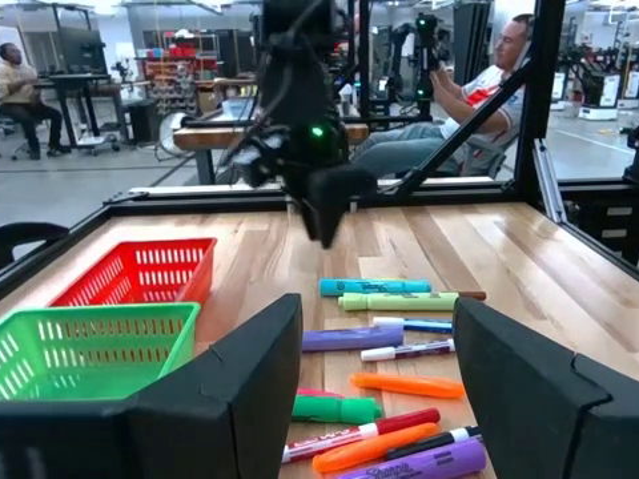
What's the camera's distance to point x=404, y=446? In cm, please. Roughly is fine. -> Somewhere near 28 cm.
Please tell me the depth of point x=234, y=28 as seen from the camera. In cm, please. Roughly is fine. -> Approximately 427 cm.
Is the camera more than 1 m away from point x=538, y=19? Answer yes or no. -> no
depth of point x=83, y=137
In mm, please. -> 4899 mm, roughly.
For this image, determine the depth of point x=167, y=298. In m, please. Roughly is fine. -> Estimated at 0.50 m.
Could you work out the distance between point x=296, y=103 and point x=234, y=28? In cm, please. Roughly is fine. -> That's roughly 441 cm.
